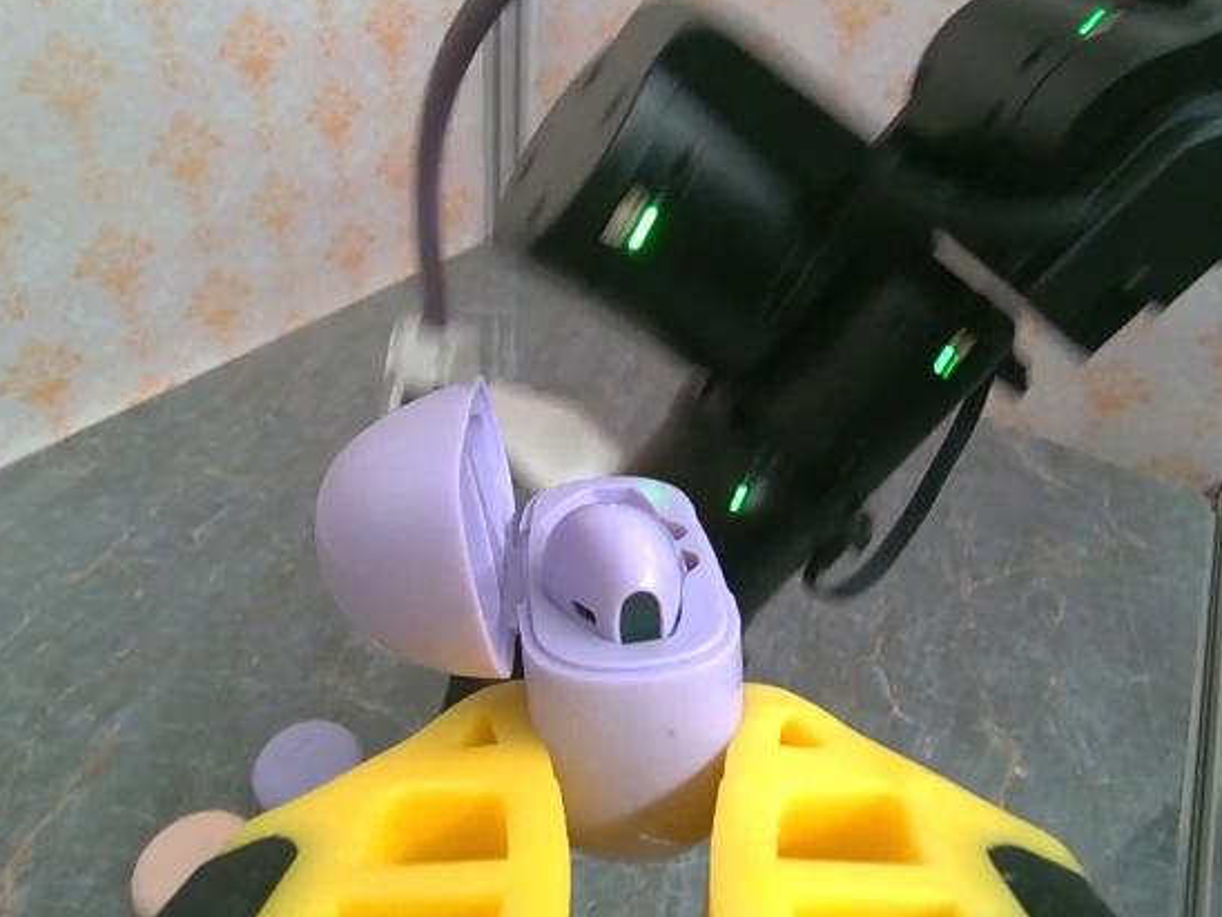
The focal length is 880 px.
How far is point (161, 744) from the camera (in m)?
0.422
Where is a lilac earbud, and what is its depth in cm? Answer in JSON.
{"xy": [609, 572], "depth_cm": 7.5}
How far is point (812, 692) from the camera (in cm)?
48.1
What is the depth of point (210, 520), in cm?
55.1
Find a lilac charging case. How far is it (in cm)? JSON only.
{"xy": [431, 563], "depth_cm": 7.1}
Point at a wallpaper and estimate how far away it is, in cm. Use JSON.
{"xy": [175, 72], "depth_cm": 61.4}
